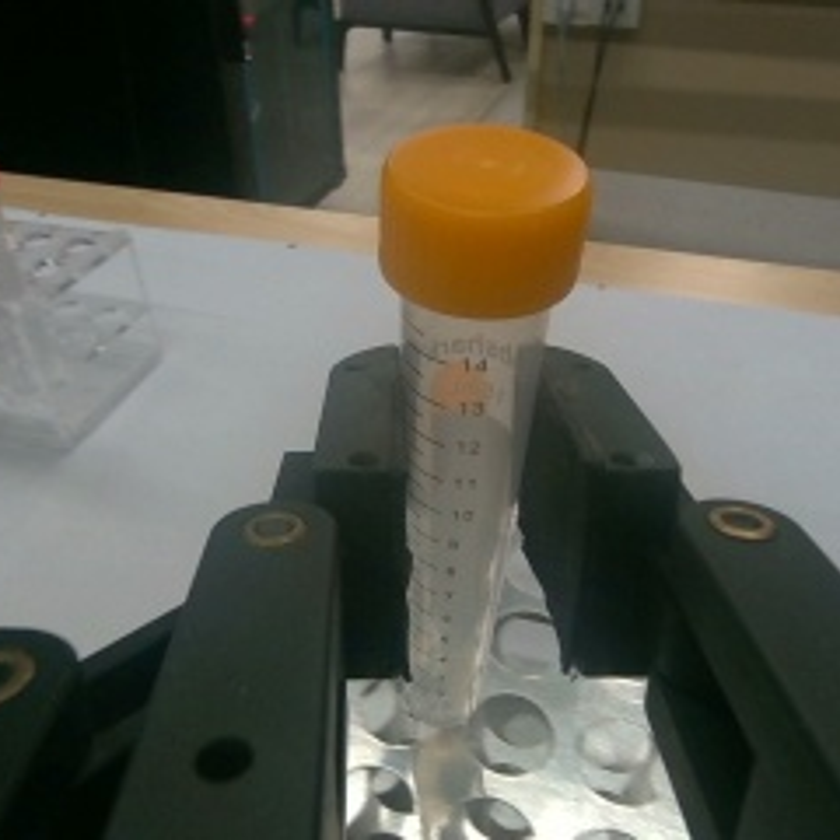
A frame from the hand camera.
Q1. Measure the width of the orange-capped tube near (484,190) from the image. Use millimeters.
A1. Around 18 millimeters.

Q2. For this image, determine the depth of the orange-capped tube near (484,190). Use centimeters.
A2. Around 6.7 centimeters.

